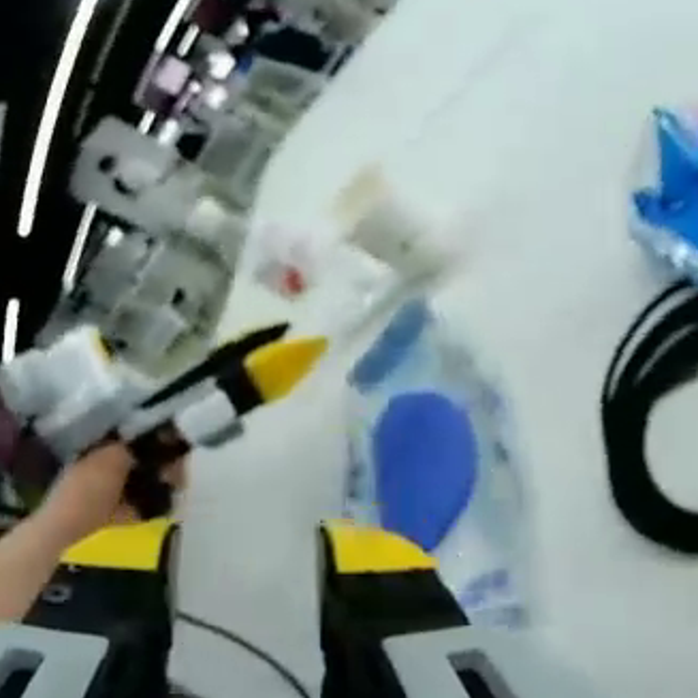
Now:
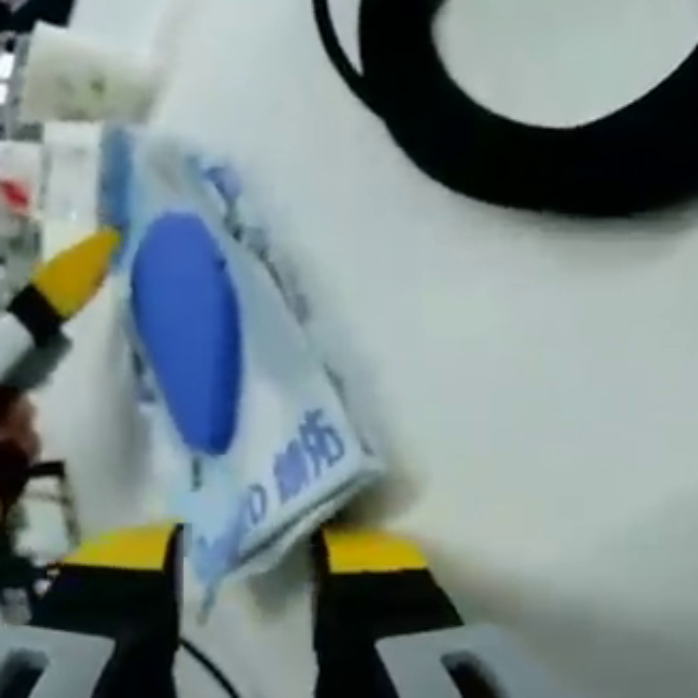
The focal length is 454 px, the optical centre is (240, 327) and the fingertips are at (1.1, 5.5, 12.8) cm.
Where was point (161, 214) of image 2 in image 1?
[435, 392]
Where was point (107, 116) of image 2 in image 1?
[399, 266]
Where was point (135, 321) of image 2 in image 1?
[378, 444]
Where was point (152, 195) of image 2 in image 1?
[430, 369]
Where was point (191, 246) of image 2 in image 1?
[455, 431]
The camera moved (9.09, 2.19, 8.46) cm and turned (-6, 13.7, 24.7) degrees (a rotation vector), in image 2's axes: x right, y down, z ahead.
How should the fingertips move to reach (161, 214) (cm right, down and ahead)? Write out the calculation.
Match in image 1: (435, 392)
Lens distortion: too large to triangulate
Estimated depth ≈ 19.4 cm
Right of the camera ≈ -3.5 cm
Down from the camera ≈ -5.0 cm
Offset = (right, down, depth) − fingertips = (-3.5, -5.0, 19.4) − (1.1, 5.5, 12.8) = (-4.6, -10.5, 6.6) cm
Between the fingers? no
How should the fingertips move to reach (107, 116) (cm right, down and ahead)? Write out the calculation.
Match in image 1: (399, 266)
Lens distortion: too large to triangulate
Estimated depth ≈ 25.8 cm
Right of the camera ≈ -8.5 cm
Down from the camera ≈ -13.4 cm
Offset = (right, down, depth) − fingertips = (-8.5, -13.4, 25.8) − (1.1, 5.5, 12.8) = (-9.6, -18.9, 13.0) cm
Between the fingers? no
